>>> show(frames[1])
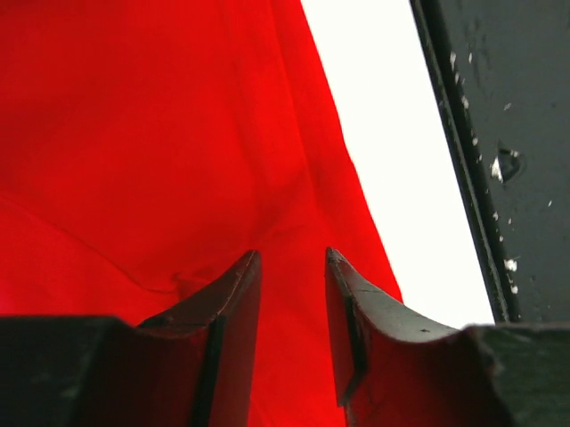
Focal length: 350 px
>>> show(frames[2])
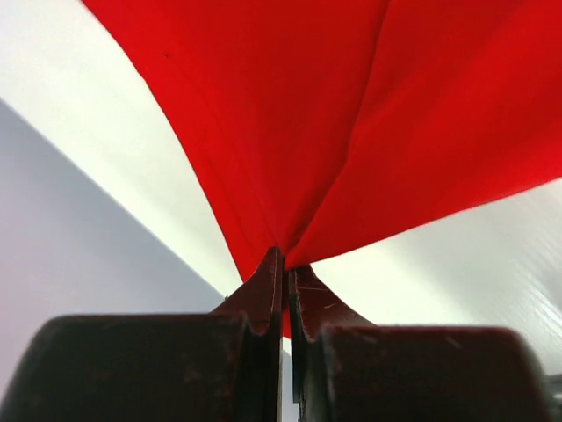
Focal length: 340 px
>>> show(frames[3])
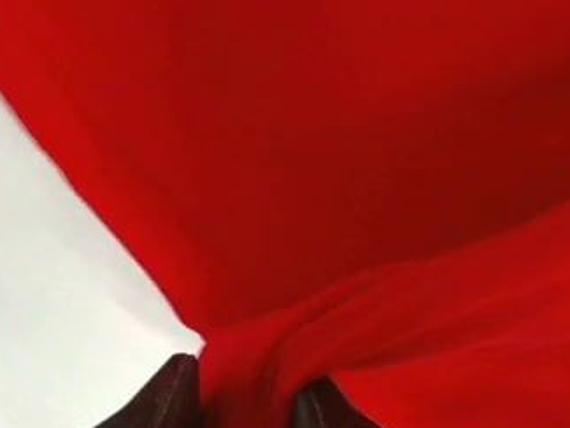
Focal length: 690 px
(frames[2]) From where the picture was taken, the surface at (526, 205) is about 16.8 centimeters away.
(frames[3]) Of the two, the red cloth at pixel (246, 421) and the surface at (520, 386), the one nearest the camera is the red cloth at pixel (246, 421).
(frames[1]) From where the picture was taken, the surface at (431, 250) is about 21.2 centimeters away.
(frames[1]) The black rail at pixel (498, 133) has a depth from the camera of 19.2 centimeters.
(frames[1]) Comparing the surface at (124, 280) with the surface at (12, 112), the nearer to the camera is the surface at (12, 112).
